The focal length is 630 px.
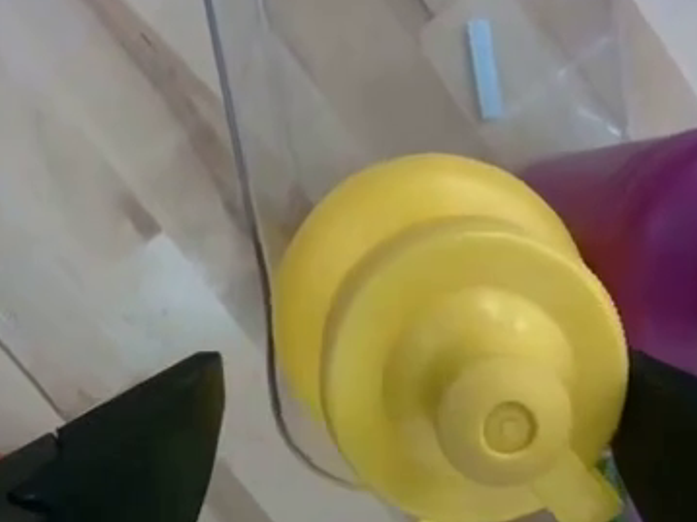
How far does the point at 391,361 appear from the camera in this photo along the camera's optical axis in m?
0.088

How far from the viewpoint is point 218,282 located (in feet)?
0.907

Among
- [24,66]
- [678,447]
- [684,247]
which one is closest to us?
[678,447]

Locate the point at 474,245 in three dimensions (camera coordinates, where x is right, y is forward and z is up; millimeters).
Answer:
(17, 86, 2)

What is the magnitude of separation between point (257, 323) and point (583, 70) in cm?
17.8

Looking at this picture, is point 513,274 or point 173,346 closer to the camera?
point 513,274

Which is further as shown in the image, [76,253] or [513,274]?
[76,253]

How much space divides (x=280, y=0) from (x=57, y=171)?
11.8 cm

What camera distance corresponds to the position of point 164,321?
10.93 inches

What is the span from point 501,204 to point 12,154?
237mm

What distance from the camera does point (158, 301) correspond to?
277 millimetres

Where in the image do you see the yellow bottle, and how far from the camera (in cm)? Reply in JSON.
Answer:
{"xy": [453, 363], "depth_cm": 8.4}

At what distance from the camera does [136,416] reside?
8.0 centimetres

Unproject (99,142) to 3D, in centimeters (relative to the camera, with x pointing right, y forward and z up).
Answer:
(-10.4, 27.0, 5.0)

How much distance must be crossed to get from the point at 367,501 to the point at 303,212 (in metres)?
0.135

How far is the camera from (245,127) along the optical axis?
0.888ft

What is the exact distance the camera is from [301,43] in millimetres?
267

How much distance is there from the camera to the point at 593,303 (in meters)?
0.087
